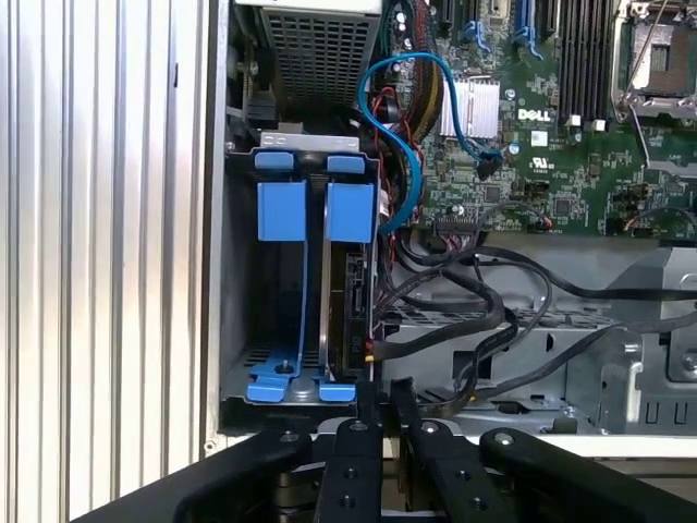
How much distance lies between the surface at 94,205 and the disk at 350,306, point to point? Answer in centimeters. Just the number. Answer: 24.3
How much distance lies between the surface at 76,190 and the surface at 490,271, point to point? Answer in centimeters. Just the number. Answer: 33.3
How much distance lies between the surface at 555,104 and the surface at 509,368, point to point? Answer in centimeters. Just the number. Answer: 21.4
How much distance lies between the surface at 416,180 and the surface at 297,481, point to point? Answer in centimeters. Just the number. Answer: 17.4
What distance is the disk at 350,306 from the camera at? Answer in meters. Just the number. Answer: 0.203
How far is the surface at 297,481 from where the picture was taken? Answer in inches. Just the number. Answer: 3.7
